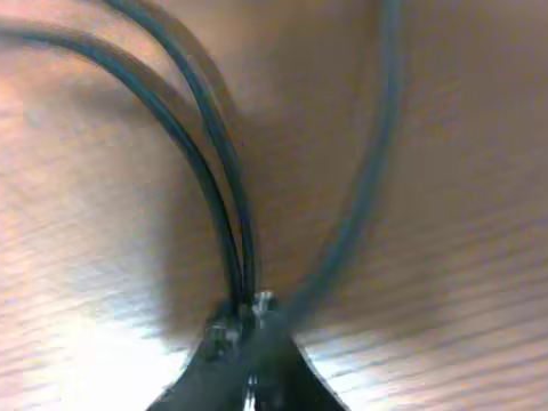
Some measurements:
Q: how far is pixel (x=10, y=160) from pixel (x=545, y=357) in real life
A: 190 millimeters
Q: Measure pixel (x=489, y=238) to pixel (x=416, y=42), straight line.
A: 68 millimeters
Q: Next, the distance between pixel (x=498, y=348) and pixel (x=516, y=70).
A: 90 millimeters
